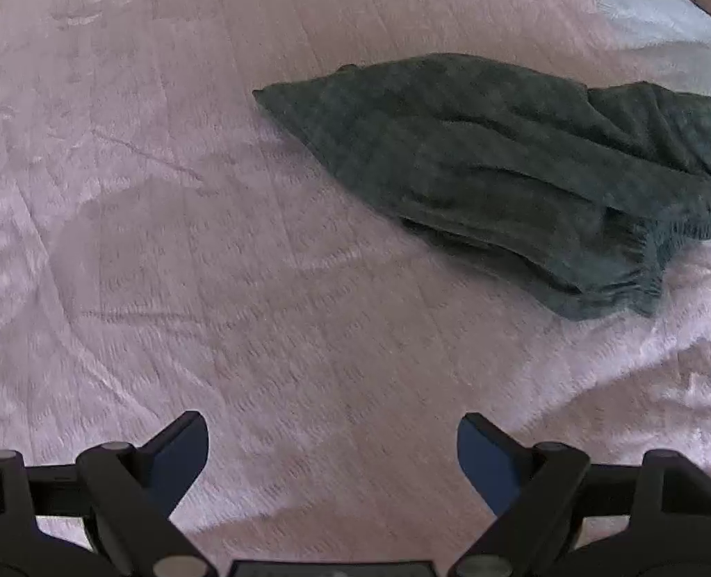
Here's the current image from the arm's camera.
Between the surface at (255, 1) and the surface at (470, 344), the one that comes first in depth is the surface at (470, 344).
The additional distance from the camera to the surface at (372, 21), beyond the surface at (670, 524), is 34.3 centimetres.
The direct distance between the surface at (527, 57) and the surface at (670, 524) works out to 40.7 centimetres.
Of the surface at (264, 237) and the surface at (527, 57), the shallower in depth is the surface at (264, 237).
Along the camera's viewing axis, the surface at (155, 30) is 41.9 centimetres out.
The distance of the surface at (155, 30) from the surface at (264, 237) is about 26.8 centimetres.
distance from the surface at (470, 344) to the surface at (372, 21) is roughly 29.4 centimetres
